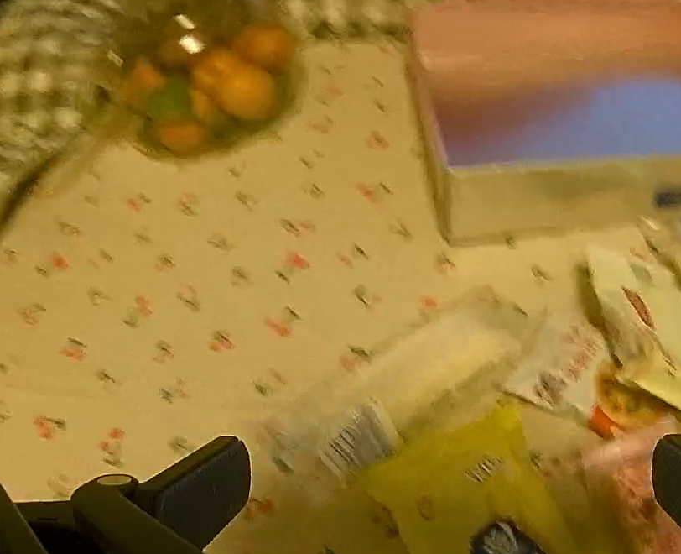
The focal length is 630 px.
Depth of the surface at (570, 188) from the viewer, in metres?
0.283 m
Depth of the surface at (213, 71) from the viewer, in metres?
0.385 m
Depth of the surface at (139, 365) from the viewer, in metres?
0.291 m
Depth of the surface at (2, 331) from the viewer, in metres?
0.309 m
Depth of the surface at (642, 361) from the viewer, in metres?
0.214 m
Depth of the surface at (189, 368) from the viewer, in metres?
0.287 m
